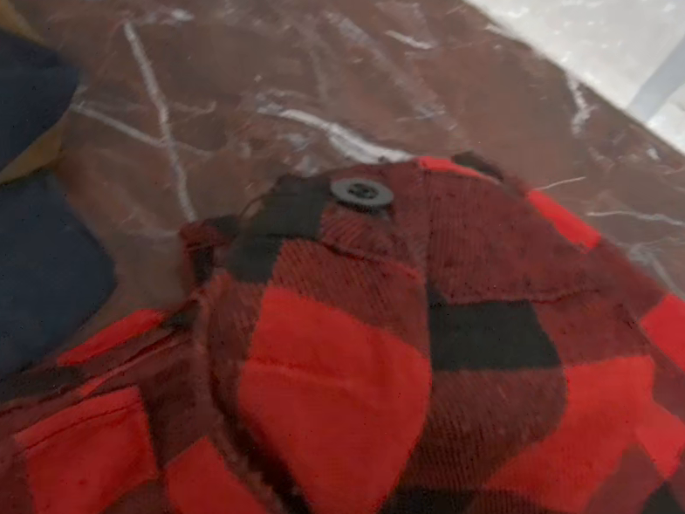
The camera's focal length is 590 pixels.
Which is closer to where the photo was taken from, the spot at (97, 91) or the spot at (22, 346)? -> Pretty sure it's the spot at (22, 346).
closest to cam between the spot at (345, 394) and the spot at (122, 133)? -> Should be the spot at (345, 394).
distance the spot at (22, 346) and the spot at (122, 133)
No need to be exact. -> That's roughly 5 inches.
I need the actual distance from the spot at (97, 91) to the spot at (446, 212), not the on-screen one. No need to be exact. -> Estimated: 9 inches.
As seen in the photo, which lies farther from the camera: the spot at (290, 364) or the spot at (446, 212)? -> The spot at (446, 212) is further.
